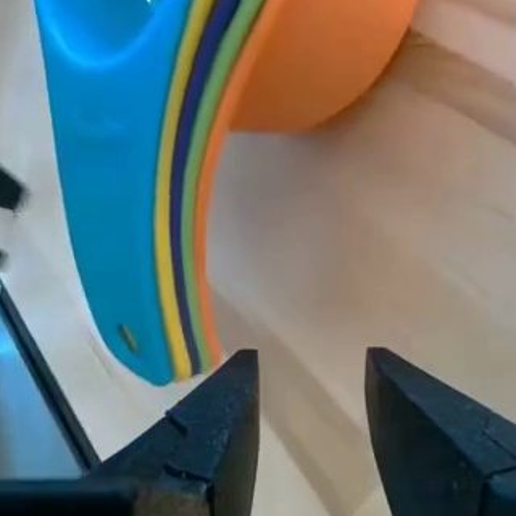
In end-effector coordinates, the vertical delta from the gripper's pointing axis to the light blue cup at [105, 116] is 50 millimetres up.
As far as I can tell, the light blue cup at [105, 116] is 104 millimetres from the camera.
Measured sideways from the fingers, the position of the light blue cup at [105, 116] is 43 millimetres left.
